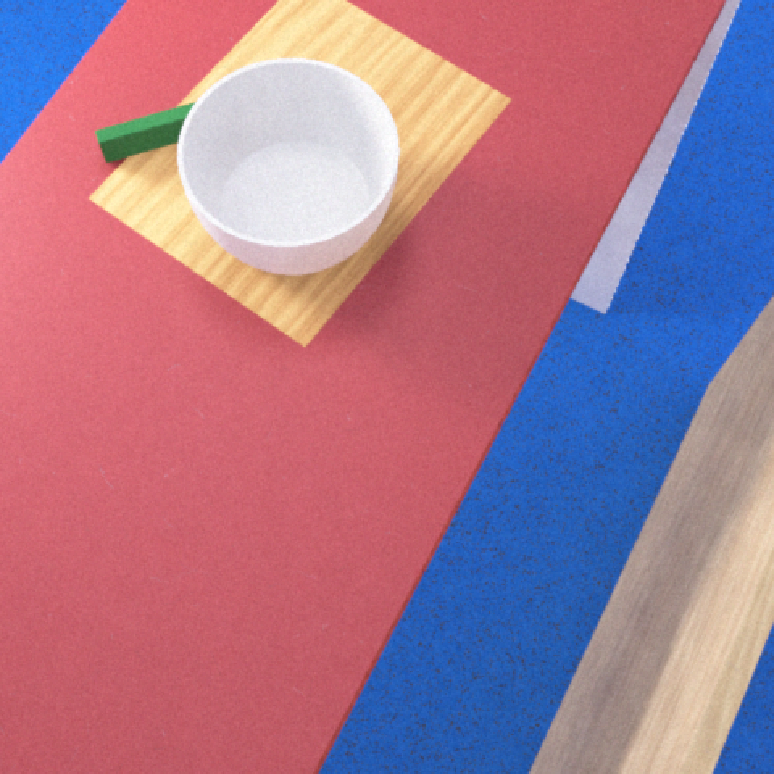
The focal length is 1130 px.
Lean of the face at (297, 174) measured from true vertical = 90 degrees
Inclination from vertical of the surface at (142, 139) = 1 degree
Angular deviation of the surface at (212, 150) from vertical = 16 degrees
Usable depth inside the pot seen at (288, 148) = 10 cm
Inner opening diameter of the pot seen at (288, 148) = 19 cm
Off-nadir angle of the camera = 22 degrees
